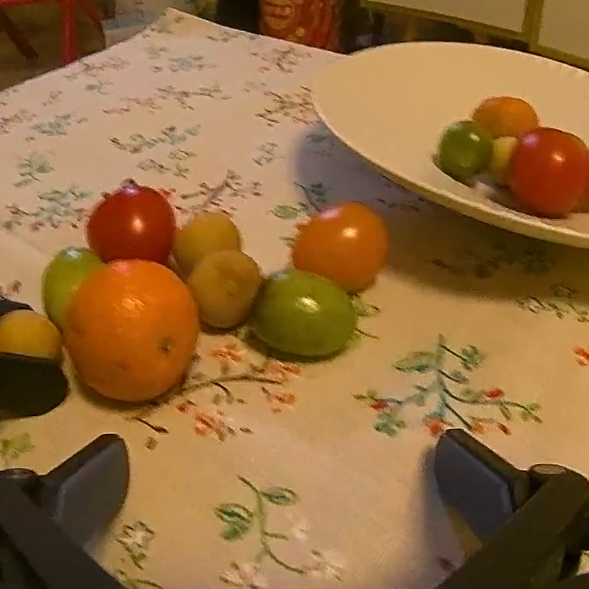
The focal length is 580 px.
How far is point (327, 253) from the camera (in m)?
0.198
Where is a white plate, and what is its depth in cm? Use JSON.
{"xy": [389, 101], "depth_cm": 28.1}
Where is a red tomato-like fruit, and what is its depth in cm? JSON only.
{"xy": [130, 223], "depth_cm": 20.7}
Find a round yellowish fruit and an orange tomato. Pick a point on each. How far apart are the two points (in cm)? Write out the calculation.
Round yellowish fruit: at (208, 233), depth ≈ 20.9 cm
Orange tomato: at (342, 244), depth ≈ 19.7 cm
Difference across the image ≈ 4.8 cm
Depth difference = 20.9 − 19.7 = 1.2 cm
Straight-line distance = √(difference across the image² + depth difference²) = √(4.8² + 1.2²) = 4.9 cm
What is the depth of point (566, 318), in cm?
19.1
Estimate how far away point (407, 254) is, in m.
0.226
